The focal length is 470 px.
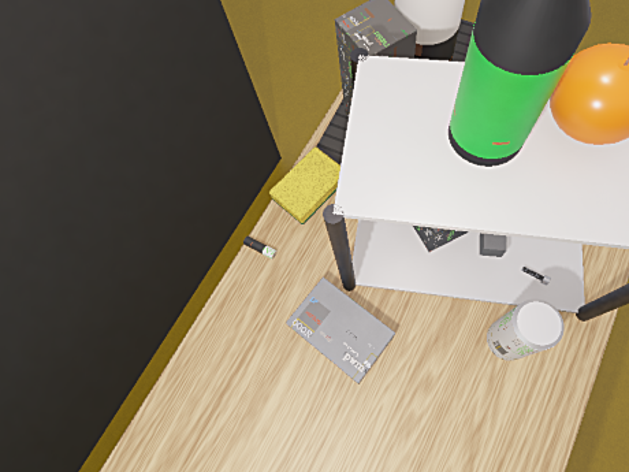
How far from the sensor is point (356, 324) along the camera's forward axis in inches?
23.77

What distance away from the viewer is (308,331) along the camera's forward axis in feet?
1.997

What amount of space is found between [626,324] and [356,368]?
939mm

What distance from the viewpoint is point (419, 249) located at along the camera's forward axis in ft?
2.138

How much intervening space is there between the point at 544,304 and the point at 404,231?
0.227 meters

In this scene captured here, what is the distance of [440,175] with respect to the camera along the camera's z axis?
0.412 meters

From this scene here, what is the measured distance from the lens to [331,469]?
582 millimetres

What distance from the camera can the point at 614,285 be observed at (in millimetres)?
609

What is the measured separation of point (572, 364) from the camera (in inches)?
22.98

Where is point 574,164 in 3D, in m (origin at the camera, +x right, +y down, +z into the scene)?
(0.232, -0.063, 0.399)

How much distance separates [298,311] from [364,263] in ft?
0.376

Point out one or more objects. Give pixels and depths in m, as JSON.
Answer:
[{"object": "sponge", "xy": [306, 185], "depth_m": 0.684}, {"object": "box", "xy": [341, 330], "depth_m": 0.604}, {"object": "cube", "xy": [492, 245], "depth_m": 0.609}, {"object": "bottle", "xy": [525, 36], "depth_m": 0.268}]

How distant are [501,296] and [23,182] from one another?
2.268 feet

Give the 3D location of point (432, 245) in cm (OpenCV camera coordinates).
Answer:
(16.0, 1.3, 62.1)

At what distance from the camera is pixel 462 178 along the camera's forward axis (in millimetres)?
408
